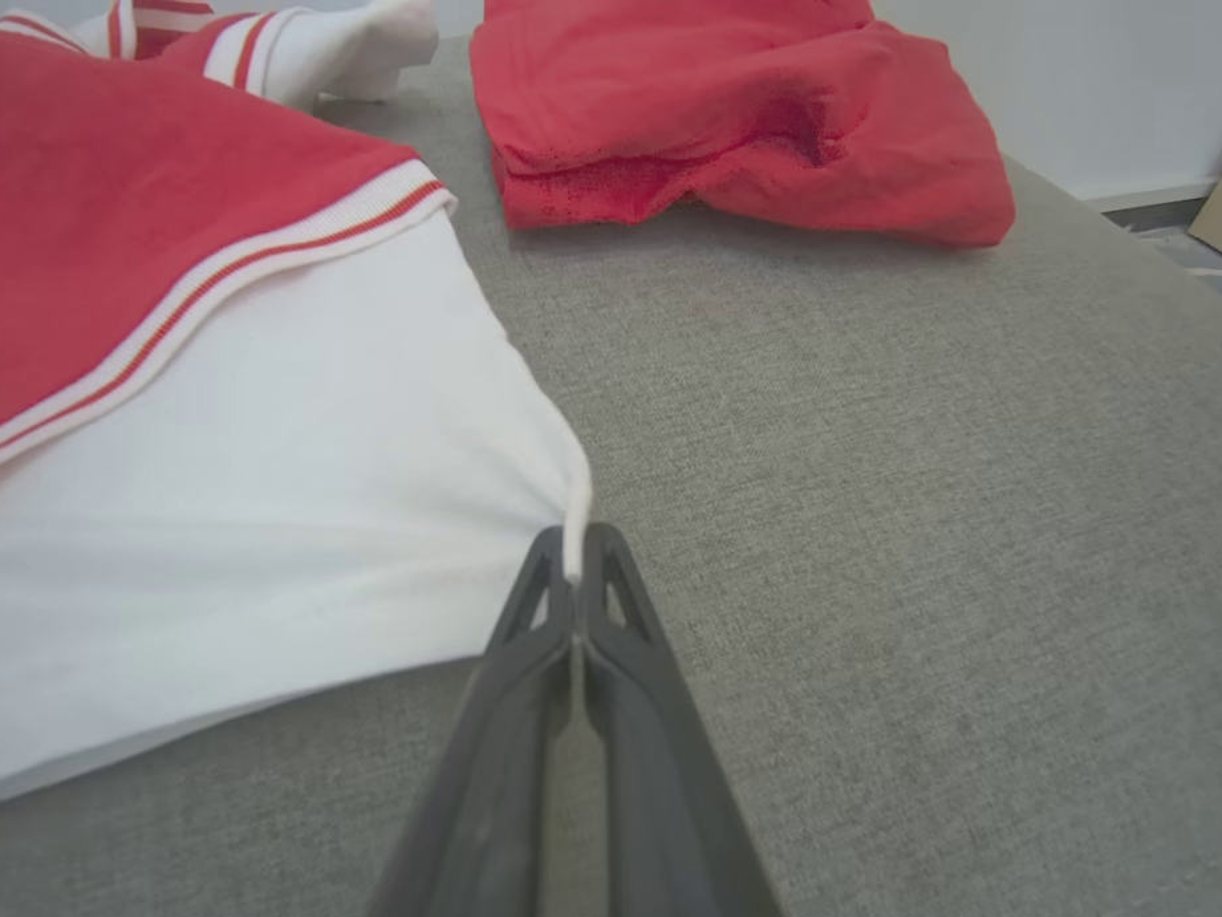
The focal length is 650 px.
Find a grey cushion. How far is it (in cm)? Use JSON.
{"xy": [1039, 539], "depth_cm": 13.9}
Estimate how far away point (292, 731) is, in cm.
11.4
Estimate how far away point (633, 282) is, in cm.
18.0
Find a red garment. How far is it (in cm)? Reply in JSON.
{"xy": [774, 108], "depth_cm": 16.6}
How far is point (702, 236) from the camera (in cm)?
19.4
